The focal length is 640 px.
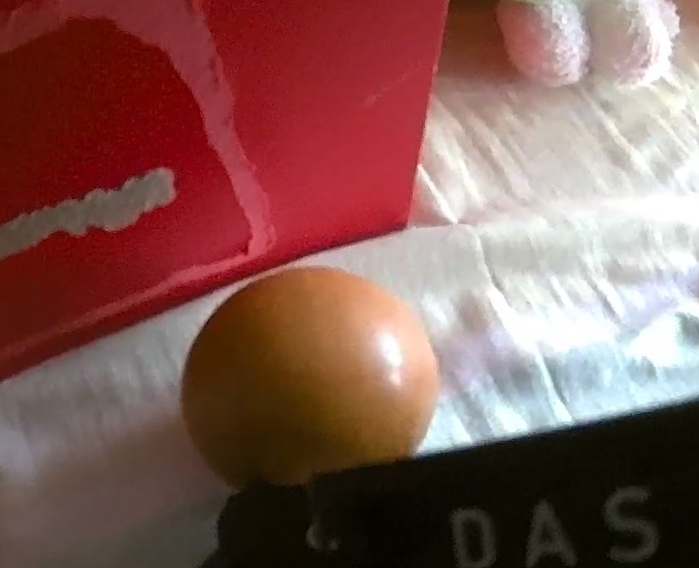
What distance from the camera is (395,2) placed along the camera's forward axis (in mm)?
123

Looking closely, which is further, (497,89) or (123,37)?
(497,89)

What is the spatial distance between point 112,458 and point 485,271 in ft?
0.404

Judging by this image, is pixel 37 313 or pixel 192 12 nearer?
pixel 192 12

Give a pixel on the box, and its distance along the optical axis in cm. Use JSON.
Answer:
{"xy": [43, 135], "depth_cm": 11.3}

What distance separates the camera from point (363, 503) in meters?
0.063

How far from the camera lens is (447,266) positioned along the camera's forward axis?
194 millimetres

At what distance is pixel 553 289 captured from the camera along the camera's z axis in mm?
195

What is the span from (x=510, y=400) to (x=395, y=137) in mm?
79

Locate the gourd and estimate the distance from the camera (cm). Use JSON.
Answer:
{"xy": [308, 375], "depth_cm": 12.1}

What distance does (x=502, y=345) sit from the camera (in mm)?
182

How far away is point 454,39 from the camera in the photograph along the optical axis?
251mm

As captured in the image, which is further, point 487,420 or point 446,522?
point 487,420

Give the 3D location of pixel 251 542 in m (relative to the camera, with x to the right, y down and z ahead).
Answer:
(-0.019, 0.048, 0.112)

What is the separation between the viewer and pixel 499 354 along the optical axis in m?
0.181

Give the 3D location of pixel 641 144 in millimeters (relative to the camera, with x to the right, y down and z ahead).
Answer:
(111, -58, 227)

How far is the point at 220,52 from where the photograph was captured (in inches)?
4.60

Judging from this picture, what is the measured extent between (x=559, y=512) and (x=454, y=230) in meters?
0.157

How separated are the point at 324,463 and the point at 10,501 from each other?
103 mm
